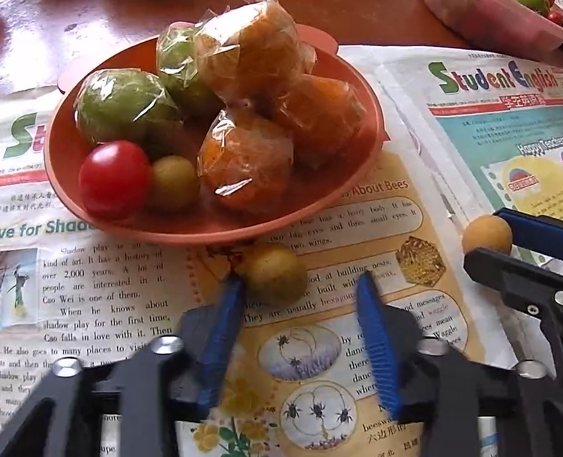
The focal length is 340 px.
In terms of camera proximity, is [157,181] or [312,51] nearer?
[157,181]

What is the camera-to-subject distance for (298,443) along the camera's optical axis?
104 mm

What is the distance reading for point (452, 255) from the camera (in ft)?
0.479

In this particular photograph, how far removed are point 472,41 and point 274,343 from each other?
31.9 centimetres

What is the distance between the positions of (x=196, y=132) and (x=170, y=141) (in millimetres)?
21

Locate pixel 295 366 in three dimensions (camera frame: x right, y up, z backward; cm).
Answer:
(0.4, -5.0, -11.7)

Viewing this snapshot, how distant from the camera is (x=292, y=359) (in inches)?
4.65

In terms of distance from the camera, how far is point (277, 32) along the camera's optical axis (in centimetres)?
10.9

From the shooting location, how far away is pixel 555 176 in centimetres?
18.6

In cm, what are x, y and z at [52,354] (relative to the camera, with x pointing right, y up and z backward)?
(-8.8, -5.0, -10.4)

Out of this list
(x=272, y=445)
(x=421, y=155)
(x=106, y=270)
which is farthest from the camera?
(x=421, y=155)

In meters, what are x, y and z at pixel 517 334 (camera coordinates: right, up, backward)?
(0.111, -0.054, -0.130)

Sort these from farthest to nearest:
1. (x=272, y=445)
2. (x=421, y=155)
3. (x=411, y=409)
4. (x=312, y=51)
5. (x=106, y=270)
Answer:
(x=421, y=155) → (x=312, y=51) → (x=106, y=270) → (x=272, y=445) → (x=411, y=409)

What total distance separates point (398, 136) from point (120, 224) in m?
0.148

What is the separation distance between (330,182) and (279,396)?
0.084 metres

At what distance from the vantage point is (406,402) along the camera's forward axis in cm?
6.5

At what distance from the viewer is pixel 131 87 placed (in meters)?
0.120

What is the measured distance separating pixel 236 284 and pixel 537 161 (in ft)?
0.724

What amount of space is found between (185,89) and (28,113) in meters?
0.107

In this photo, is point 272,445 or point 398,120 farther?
point 398,120

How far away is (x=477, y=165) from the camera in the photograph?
0.177m

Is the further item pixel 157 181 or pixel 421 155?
pixel 421 155

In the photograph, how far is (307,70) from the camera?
0.142 m
